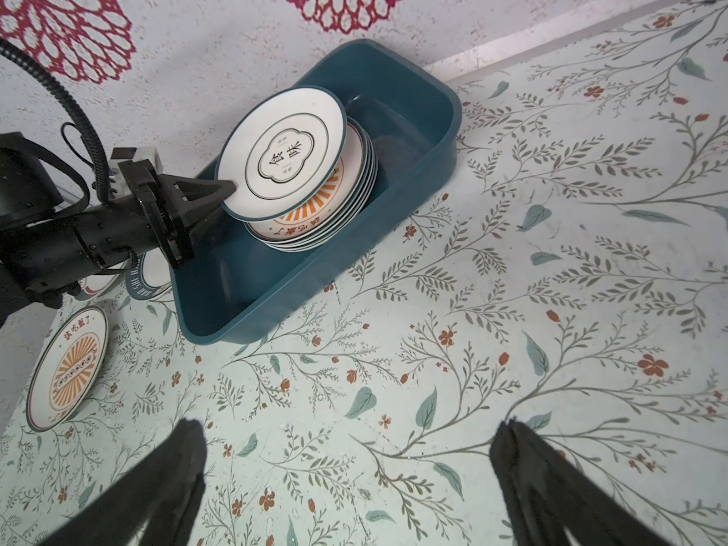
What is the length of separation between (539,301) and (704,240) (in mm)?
116

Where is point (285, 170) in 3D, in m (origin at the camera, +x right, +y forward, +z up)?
(-0.094, 0.360, 0.115)

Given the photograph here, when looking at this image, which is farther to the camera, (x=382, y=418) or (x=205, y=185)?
(x=205, y=185)

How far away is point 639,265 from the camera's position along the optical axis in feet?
0.787

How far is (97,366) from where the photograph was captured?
18.07 inches

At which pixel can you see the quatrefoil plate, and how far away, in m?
[285,156], 0.367 m

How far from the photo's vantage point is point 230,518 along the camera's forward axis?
0.293 m

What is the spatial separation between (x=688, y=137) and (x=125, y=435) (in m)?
0.664

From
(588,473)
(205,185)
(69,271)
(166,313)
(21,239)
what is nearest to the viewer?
(588,473)

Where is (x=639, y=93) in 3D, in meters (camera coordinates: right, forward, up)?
(0.259, 0.290, 0.158)

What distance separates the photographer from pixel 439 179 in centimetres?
30.8

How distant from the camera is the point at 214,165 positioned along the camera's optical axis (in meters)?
0.411

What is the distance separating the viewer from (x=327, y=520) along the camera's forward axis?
259mm

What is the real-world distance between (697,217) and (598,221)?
0.199 ft

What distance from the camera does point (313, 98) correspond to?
0.363 metres

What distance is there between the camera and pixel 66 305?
1.915ft

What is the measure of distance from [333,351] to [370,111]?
0.305 metres

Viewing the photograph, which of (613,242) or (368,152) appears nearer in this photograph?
(613,242)
